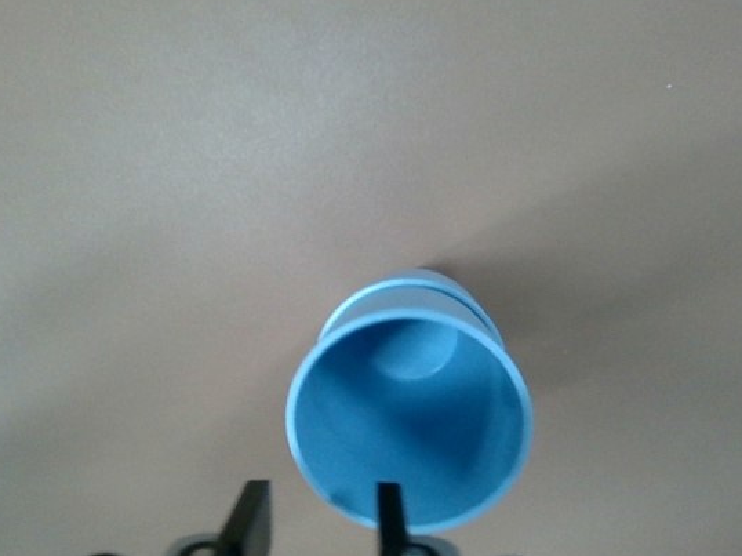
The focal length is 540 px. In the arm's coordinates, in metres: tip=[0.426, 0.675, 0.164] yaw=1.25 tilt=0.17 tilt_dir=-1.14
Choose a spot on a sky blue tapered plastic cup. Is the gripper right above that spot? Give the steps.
Sky blue tapered plastic cup: pixel (410, 395)
Going straight down, the gripper lands at: (370, 367)
Gap right in the image: about 0.023 m
Gap up in the image: about -0.013 m
Image right, in the arm's axes = (cos(yaw), sin(yaw)) = (cos(1.25), sin(1.25)) = (0.315, 0.949)
Image up, in the arm's axes = (-sin(yaw), cos(yaw)) = (-0.949, 0.315)
Move = gap right * image right + gap up * image up = 0.023 * (0.315, 0.949) + (-0.013) * (-0.949, 0.315) = (0.020, 0.018) m
Target = tip + move = (0.426, 0.675) + (0.020, 0.018) = (0.446, 0.693) m
Distance to move = sqrt(0.020^2 + 0.018^2) = 0.027 m
Lined up (within 0.02 m)? 0.027 >= 0.02, so no
